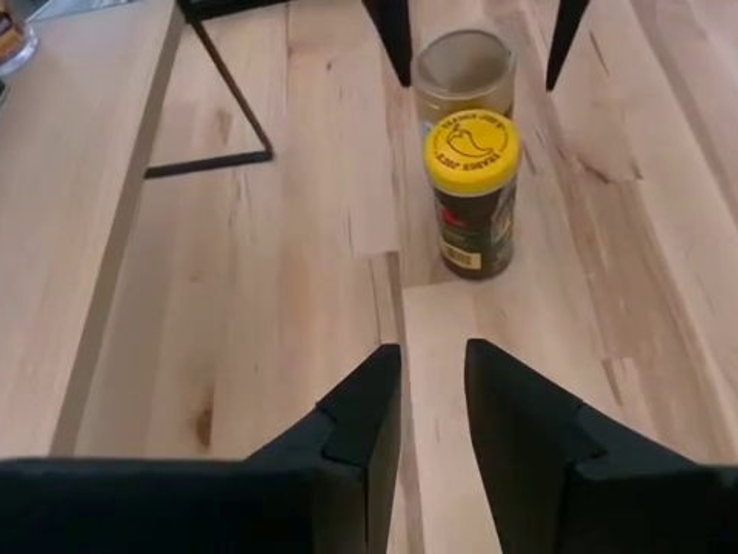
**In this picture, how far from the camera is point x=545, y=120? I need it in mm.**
386 mm from the camera.

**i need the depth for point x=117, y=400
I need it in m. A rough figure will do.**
It's about 0.35 m away.

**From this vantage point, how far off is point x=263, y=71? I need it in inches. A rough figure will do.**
19 in.

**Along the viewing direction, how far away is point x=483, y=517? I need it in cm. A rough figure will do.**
The depth is 27 cm.

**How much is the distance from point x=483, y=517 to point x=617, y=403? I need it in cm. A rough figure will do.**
Straight line: 10 cm.

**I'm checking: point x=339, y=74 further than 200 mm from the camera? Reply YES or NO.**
YES

